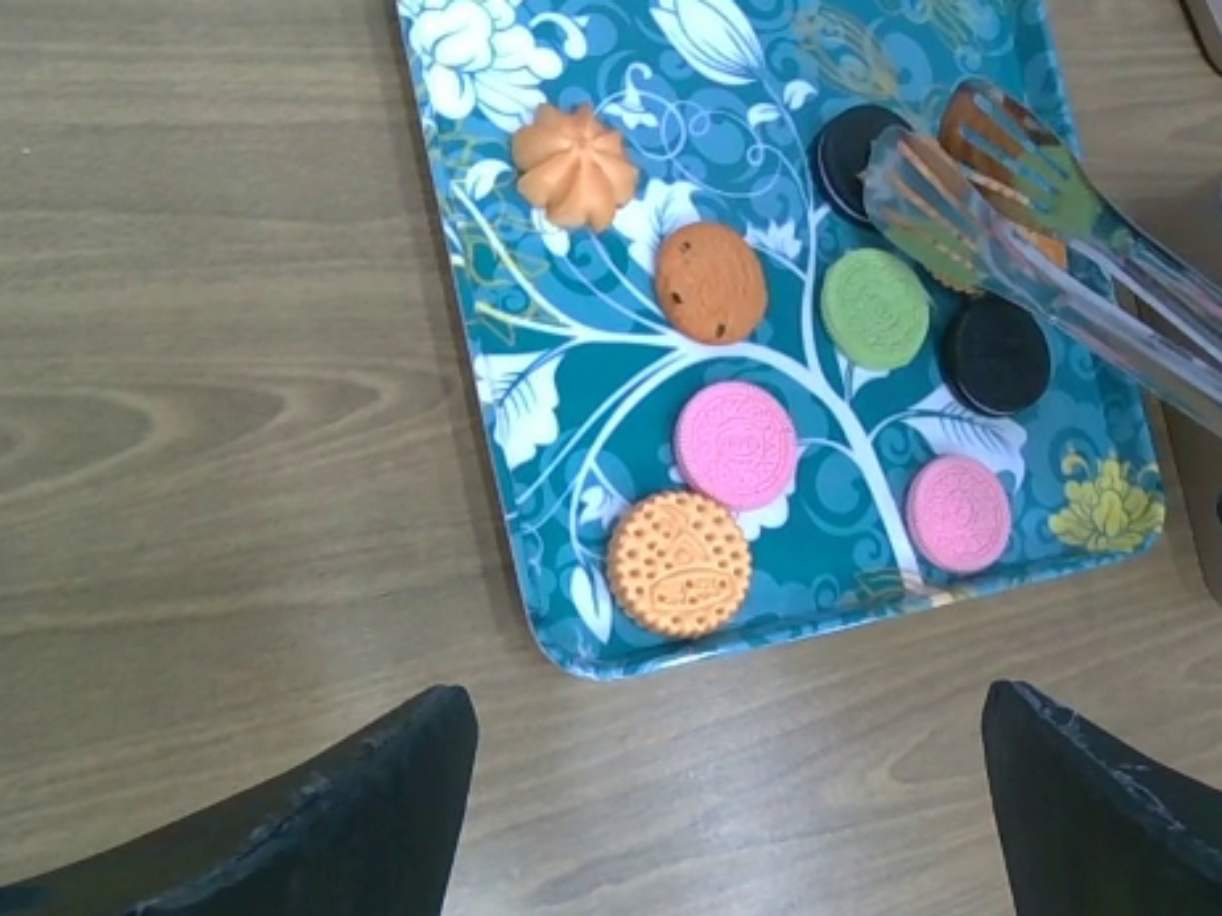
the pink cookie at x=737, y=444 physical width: 4.5 cm
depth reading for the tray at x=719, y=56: 37.7 cm
